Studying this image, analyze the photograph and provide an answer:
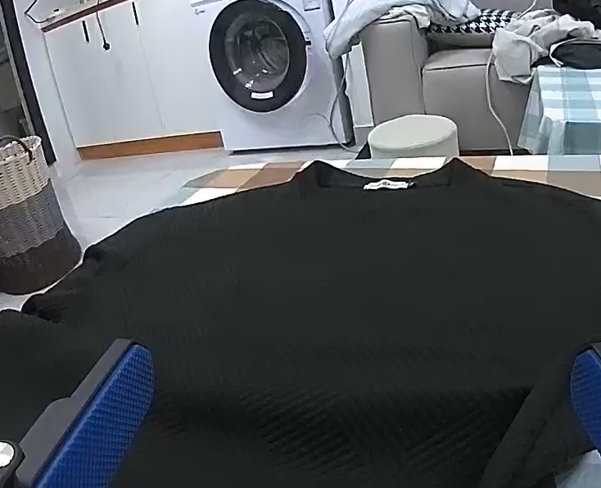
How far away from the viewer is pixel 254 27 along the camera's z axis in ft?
7.844

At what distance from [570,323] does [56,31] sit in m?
3.692

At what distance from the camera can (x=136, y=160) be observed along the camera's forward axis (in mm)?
2933

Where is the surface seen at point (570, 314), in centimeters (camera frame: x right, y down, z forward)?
(18.4, 5.2, 30.4)

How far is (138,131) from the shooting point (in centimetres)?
305.9

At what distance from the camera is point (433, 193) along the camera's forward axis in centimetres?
51.2

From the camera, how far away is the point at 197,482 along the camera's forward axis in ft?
0.812

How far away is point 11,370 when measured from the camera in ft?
1.055

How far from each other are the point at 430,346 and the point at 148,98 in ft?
9.757

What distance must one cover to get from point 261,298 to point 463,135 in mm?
1679

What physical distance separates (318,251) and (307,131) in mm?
2124

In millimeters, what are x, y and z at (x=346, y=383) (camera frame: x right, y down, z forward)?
(26, 83, 284)

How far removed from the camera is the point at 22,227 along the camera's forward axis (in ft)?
5.251

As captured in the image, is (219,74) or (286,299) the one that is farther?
(219,74)

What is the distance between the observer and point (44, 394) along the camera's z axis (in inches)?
12.01

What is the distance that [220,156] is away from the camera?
2.621 metres

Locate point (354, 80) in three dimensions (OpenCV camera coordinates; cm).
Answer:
(24.4, -76.3, 222.2)

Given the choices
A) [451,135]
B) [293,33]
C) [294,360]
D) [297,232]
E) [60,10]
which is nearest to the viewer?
[294,360]

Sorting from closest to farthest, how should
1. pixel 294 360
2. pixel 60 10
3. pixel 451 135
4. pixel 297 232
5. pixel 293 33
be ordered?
pixel 294 360
pixel 297 232
pixel 451 135
pixel 293 33
pixel 60 10

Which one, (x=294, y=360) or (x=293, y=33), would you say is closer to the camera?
(x=294, y=360)

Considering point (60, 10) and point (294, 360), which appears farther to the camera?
point (60, 10)

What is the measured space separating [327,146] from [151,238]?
205.1cm

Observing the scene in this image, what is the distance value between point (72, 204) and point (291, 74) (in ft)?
4.354
